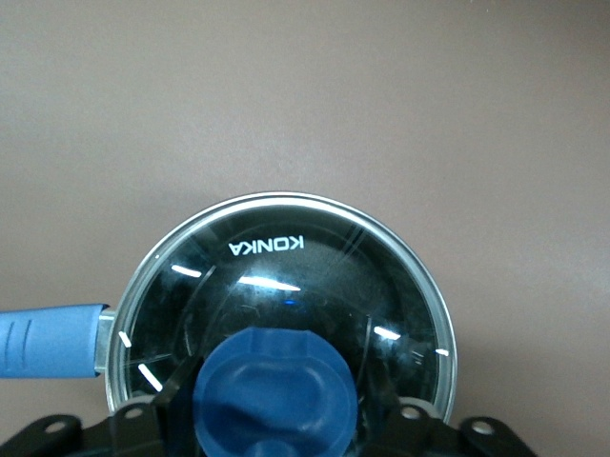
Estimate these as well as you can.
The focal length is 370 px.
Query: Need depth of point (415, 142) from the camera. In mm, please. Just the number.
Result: 273
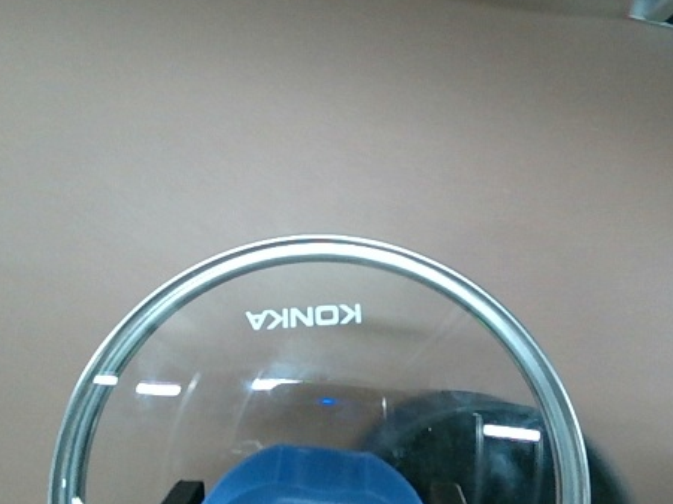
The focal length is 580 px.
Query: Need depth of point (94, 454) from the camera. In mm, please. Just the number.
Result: 187
